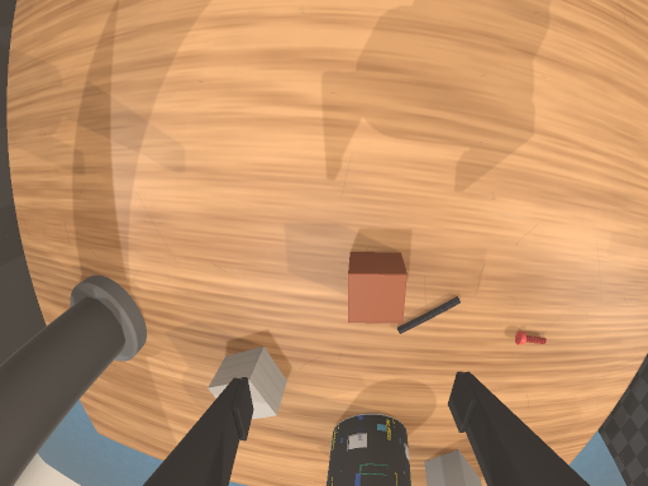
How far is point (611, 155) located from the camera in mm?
171

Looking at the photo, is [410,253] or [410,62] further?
[410,253]

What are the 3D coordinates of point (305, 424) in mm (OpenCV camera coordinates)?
(-18, 181, 290)

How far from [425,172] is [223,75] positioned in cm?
14.7

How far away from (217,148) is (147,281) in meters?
0.133

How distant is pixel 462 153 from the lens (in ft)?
0.622

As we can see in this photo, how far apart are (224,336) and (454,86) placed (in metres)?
0.256

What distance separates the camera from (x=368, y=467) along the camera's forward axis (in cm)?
21.4

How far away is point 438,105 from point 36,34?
36.8cm

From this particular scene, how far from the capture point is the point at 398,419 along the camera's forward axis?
275 mm

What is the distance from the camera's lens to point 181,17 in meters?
0.174

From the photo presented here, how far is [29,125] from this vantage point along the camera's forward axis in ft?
0.698

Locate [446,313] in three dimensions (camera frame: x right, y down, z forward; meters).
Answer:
(0.092, 0.053, 0.230)

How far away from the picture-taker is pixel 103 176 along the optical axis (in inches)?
8.75

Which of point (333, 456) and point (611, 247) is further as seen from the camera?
point (333, 456)

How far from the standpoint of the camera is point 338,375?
26.1cm
